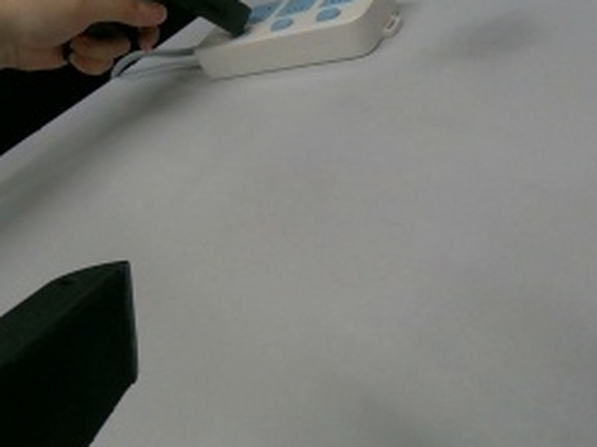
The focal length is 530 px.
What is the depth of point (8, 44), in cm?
39.3
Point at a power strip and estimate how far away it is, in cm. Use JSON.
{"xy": [325, 25], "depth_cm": 36.5}
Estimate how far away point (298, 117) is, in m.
0.344
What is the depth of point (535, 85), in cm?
26.9
